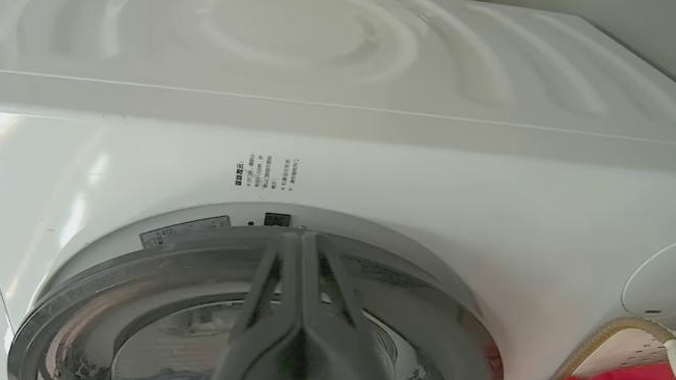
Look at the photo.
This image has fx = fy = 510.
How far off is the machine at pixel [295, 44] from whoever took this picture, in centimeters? I'd estimate 54.7 centimeters.
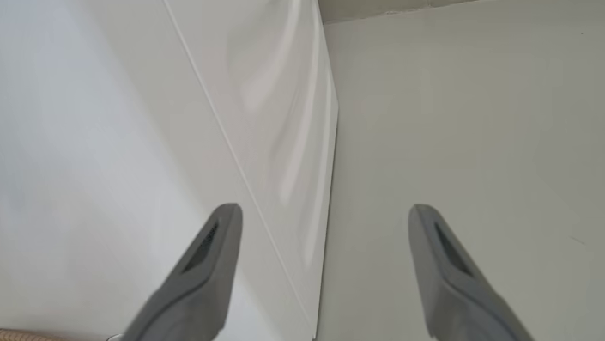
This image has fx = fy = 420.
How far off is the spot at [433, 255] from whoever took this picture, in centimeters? I'd estimate 8.9 centimeters.
